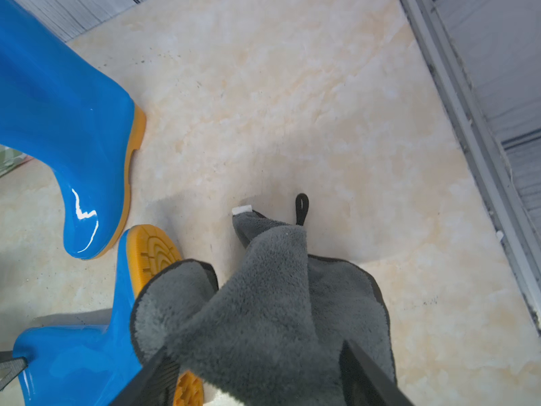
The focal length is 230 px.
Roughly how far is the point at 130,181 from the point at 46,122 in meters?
0.13

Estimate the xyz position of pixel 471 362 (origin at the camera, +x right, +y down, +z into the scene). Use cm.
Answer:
(21.4, 15.9, 24.5)

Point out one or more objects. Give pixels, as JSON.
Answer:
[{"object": "cloth", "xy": [256, 298]}]

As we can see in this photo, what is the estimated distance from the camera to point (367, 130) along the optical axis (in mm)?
302

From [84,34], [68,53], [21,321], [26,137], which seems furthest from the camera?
[84,34]

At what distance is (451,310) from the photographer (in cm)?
25.6

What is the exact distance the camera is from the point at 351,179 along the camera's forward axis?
0.30 m

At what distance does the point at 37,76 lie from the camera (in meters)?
0.23

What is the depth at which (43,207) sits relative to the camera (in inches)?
15.23

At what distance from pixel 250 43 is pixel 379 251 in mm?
333

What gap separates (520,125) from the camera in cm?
25.9

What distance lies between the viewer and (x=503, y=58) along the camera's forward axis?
10.39 inches

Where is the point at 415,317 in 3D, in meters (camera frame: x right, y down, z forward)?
(0.163, 0.121, 0.261)

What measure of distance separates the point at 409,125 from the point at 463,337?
9.17 inches

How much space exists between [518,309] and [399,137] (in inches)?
8.32

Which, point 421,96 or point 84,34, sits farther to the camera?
point 84,34

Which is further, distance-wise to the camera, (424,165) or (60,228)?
(60,228)

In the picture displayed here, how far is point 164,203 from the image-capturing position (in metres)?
0.34
